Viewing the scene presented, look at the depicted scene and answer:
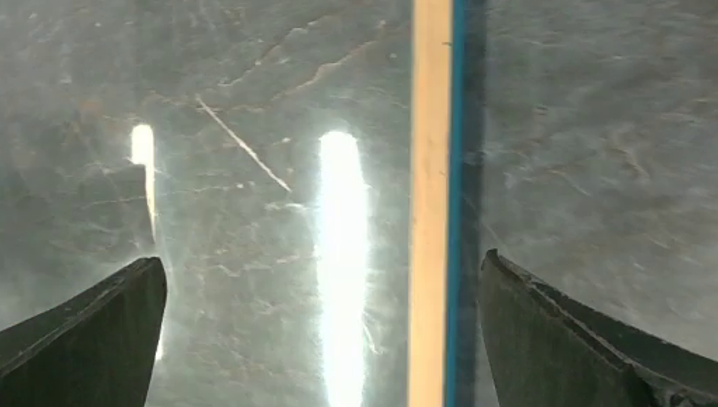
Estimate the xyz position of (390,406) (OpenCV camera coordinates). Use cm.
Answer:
(1.4, 9.5, 28.4)

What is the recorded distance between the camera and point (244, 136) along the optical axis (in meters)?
0.294

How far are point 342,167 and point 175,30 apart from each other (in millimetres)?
113

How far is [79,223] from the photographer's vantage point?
1.133 ft

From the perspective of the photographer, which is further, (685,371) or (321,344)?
(321,344)

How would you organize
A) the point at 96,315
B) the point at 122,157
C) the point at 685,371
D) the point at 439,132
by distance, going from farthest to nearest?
the point at 122,157 > the point at 439,132 > the point at 96,315 > the point at 685,371

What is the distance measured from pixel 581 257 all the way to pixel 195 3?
212mm

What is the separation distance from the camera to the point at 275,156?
0.947 ft

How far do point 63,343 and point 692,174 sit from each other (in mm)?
215

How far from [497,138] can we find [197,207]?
156 mm

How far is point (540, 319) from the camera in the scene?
108 mm

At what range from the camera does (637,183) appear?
0.232 m

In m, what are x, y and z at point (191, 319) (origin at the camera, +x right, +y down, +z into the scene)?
(-0.091, 0.062, 0.322)

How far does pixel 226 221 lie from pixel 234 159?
0.032 metres

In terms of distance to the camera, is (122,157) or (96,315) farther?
(122,157)

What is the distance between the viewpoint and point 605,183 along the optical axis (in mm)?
236

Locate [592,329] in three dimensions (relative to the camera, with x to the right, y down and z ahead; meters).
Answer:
(0.037, 0.020, 0.098)

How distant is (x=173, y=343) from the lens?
0.330 meters

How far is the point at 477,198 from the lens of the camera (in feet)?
0.836

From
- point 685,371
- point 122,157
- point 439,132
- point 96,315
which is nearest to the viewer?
point 685,371

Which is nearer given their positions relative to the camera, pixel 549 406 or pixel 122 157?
pixel 549 406

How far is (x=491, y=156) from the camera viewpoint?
0.821ft

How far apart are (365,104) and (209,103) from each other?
84mm
